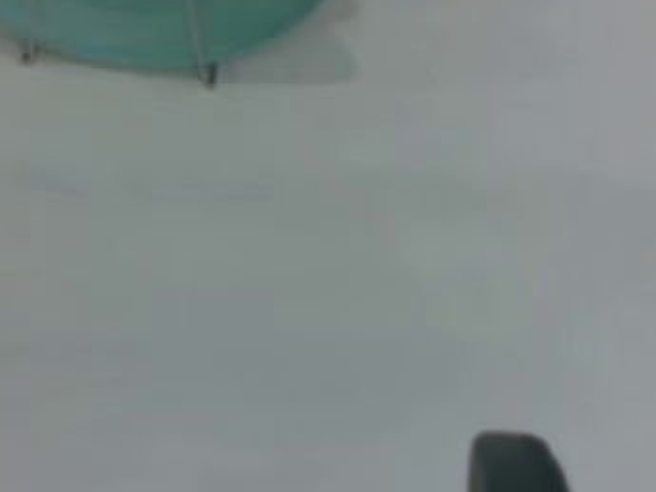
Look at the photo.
Give me the depth of point (291, 287). Report lengths in inches.
19.1

I need the actual distance from point (373, 454) to point (19, 190), not the on-screen one. Report lengths in inches.
7.4

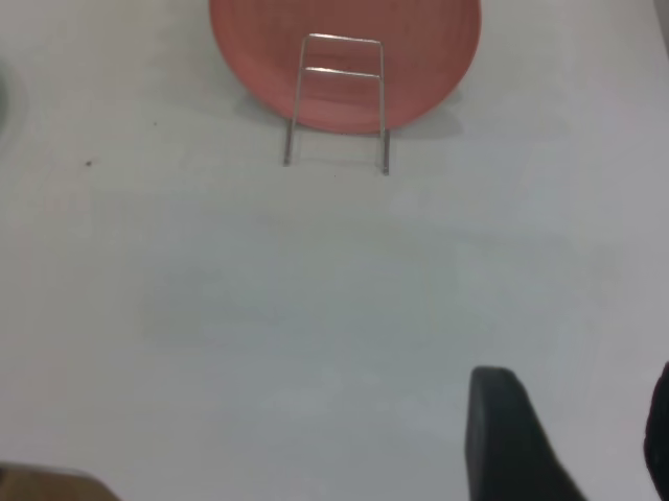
Give me the depth of point (376, 386). Report lengths in inches.
17.5

I need the actual distance from point (355, 101) to point (209, 244), not the on-screen one. Report lengths in inches.
7.1

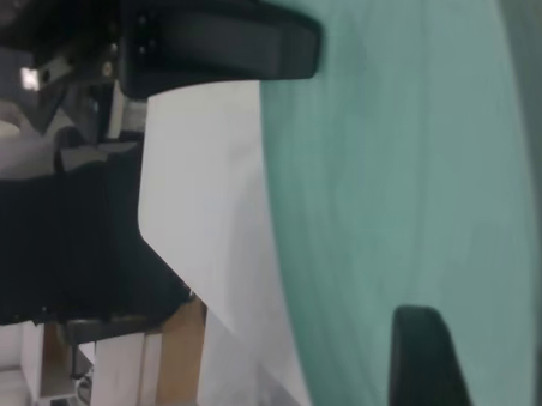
Give me the depth of point (221, 2). Report lengths in inches.
9.9

I need the actual distance from point (223, 115) to point (221, 2), not the on-screen one. Report lengths in inches.
15.0

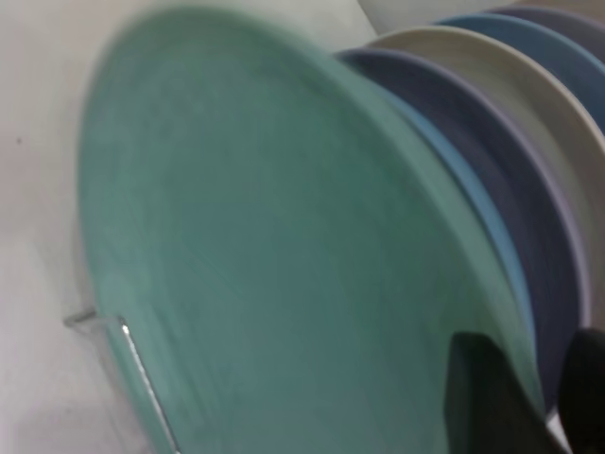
Give me the depth of point (36, 28). Report lengths in inches.
13.5

I need the actual distance from point (39, 328) to point (36, 28), not the on-screen one. Report lengths in inches.
6.9

